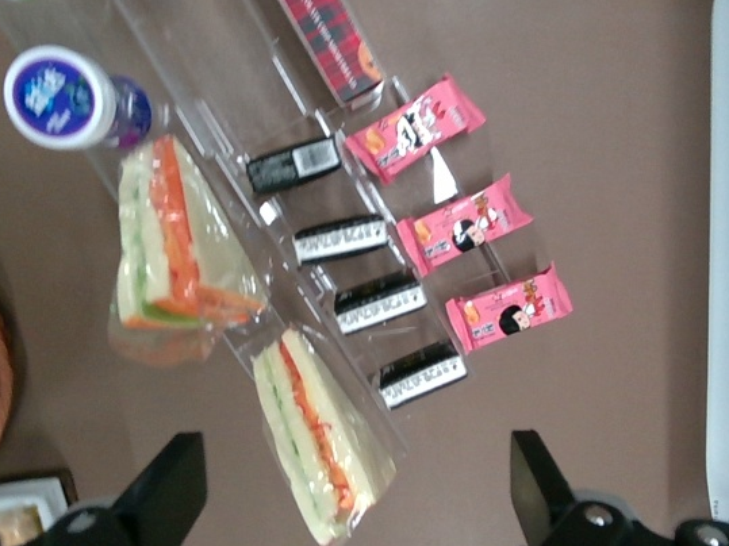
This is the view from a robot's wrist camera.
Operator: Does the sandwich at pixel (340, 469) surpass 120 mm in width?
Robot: no
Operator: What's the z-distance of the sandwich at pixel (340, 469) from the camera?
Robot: 337 mm
